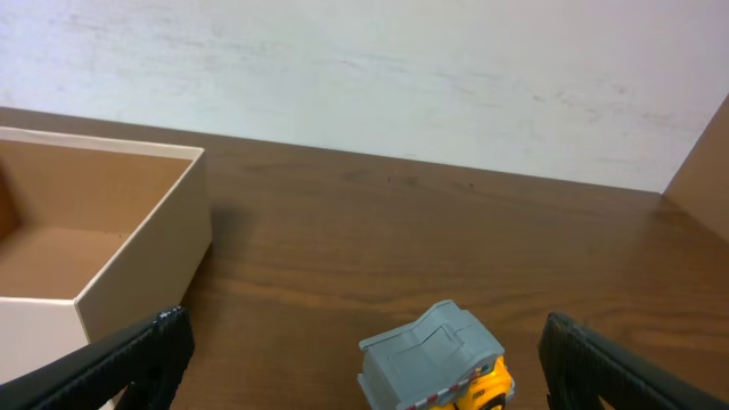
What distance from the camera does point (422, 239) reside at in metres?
0.43

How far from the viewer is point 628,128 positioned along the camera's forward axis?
23.40 inches

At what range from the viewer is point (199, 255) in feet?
1.14

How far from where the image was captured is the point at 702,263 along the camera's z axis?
470 millimetres

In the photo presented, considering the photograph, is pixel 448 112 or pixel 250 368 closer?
pixel 250 368

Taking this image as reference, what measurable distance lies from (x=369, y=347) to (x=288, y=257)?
0.17 meters

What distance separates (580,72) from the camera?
550 mm

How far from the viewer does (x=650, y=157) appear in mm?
621

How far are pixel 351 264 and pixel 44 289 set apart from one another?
0.854 ft

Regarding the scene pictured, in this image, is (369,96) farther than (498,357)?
Yes

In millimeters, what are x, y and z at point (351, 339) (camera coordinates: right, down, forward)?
(-8, 110, 298)

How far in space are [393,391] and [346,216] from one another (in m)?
0.27

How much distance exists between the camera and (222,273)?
34.3cm

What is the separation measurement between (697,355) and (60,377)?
1.508ft

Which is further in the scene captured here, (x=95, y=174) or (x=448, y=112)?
(x=448, y=112)

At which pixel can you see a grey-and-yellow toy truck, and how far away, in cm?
[434, 365], 21.3 cm

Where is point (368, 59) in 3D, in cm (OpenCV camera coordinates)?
(1.1, -21.0, 54.0)

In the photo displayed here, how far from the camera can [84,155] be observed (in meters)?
0.32
